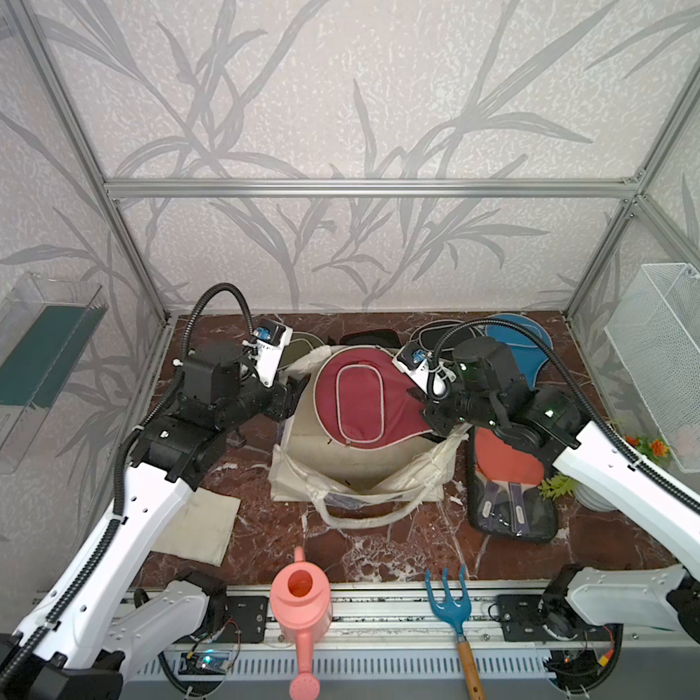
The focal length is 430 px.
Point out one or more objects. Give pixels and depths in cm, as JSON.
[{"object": "beige gardening glove", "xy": [209, 517], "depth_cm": 86.6}]
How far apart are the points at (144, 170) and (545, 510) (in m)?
1.107
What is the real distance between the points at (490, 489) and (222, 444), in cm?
59.8
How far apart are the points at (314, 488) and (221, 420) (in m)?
0.180
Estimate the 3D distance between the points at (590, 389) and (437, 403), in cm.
64.6
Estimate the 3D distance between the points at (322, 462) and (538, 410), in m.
0.548
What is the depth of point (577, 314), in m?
1.245
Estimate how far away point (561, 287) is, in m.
1.218
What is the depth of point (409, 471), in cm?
70.2
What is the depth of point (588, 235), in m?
1.089
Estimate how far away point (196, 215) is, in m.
1.032
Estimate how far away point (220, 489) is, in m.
0.907
